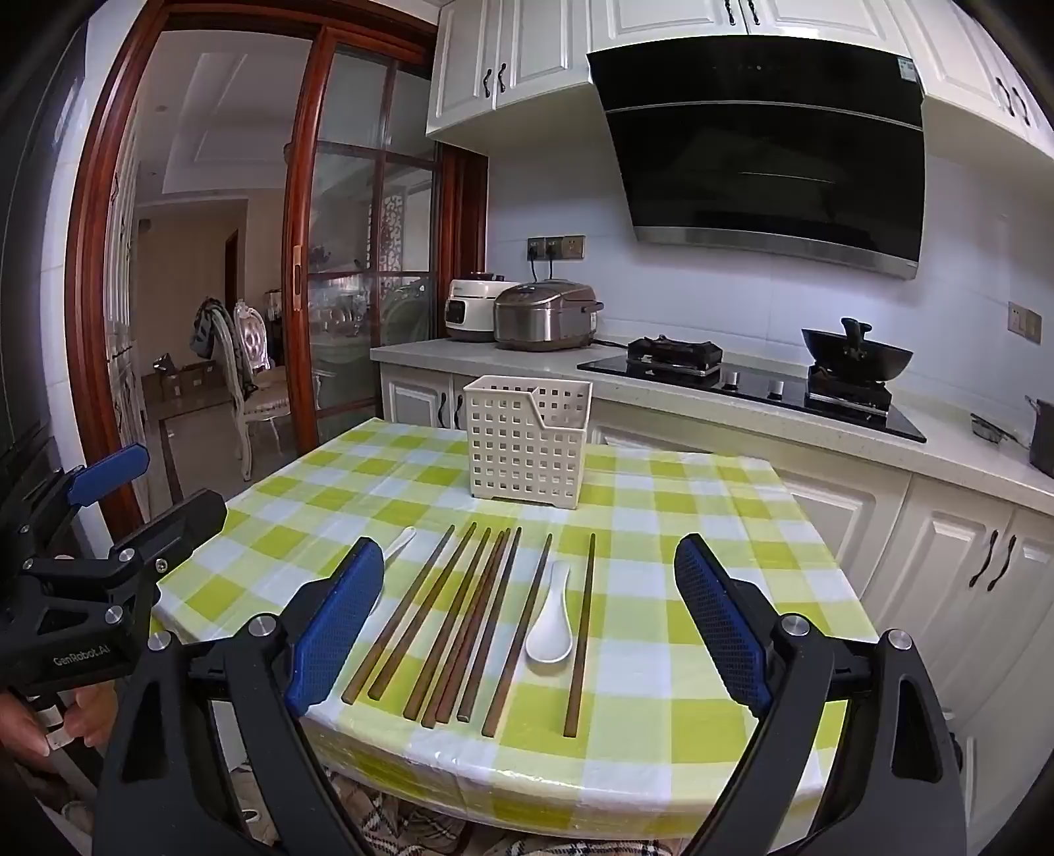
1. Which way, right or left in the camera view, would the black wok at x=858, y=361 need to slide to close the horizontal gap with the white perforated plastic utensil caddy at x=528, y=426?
Left.
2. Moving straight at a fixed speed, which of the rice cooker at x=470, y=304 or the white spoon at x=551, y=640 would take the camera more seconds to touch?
The rice cooker.
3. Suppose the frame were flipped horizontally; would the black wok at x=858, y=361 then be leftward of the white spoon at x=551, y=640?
Yes.
